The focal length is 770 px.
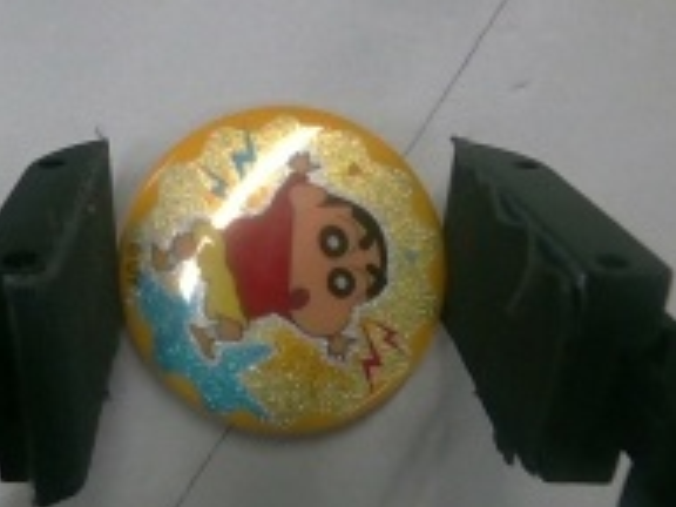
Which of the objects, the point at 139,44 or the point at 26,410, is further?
the point at 139,44

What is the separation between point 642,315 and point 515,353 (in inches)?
0.54

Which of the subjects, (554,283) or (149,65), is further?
(149,65)

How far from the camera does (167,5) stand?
109 millimetres

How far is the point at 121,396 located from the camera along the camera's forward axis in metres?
0.101

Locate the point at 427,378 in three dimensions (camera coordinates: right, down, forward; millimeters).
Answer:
(12, 17, 108)

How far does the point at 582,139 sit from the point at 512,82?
13mm

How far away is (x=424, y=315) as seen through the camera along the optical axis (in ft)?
0.317

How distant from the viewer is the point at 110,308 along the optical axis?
9.1 cm

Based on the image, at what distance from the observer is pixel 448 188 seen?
0.355 feet

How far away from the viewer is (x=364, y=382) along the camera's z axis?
94mm

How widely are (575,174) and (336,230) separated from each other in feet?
0.133

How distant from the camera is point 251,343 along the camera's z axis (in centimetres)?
9.1

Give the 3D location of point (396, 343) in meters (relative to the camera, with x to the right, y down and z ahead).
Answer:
(0.007, 0.011, 0.095)

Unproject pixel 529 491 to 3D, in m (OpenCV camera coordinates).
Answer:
(0.026, 0.033, 0.108)

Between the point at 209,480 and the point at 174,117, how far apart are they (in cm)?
5.1

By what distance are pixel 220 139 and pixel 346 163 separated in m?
0.016

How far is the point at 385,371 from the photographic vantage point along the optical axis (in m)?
0.095

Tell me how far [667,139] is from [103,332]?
0.084 metres

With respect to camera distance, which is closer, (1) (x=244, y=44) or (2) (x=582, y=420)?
(2) (x=582, y=420)

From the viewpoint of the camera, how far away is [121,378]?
0.333 feet
